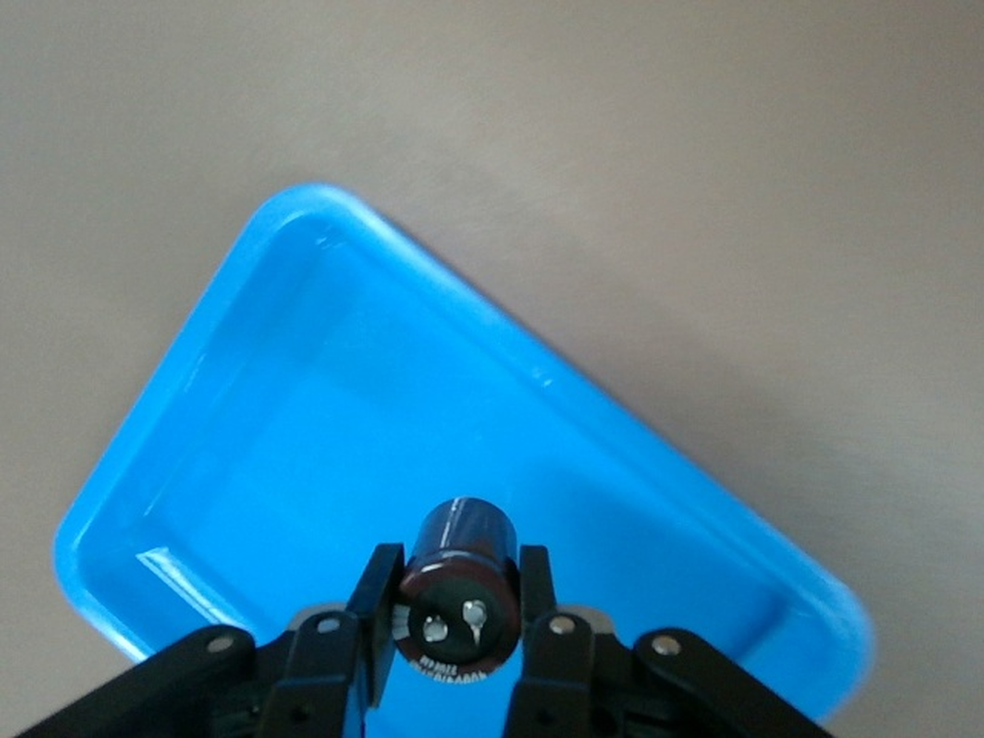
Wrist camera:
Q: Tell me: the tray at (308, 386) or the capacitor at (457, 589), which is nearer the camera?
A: The closer one is the capacitor.
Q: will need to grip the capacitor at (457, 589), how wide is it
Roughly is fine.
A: It's about 3 centimetres across.
